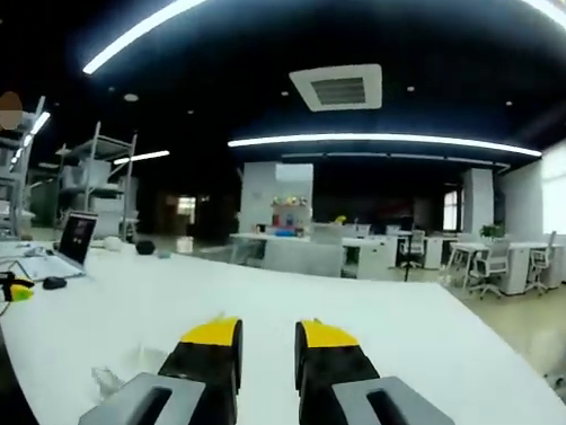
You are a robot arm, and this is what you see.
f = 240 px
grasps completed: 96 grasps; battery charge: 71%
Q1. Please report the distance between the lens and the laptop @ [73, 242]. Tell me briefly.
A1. 0.73 m, roughly.

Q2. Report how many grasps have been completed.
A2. 96 grasps have been completed.

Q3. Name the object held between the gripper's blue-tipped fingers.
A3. The tips are yellow, and they hold nothing.

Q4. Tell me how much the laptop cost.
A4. Can't tell from the photo.

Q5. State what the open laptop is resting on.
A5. The open laptop is resting on the white table in the foreground.

